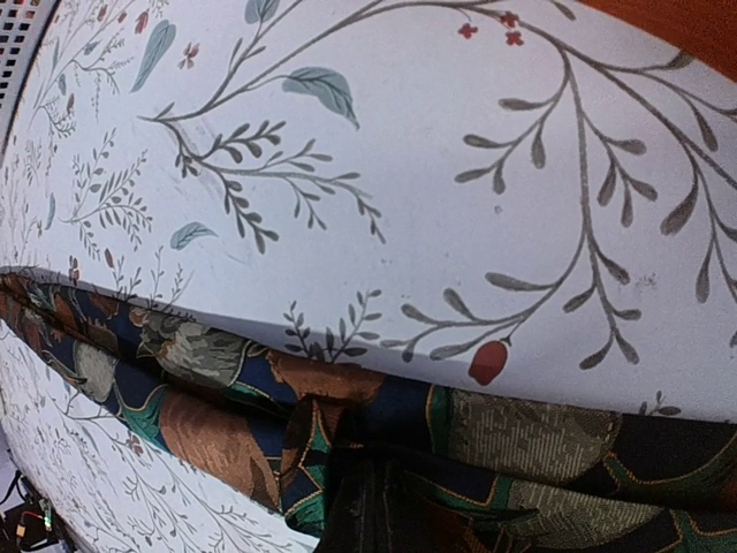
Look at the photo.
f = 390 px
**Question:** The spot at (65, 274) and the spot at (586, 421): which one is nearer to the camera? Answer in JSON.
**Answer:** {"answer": "spot at (586, 421)"}

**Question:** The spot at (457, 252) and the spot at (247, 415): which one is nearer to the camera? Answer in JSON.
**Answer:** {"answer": "spot at (457, 252)"}

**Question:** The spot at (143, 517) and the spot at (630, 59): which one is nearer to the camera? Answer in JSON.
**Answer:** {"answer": "spot at (630, 59)"}

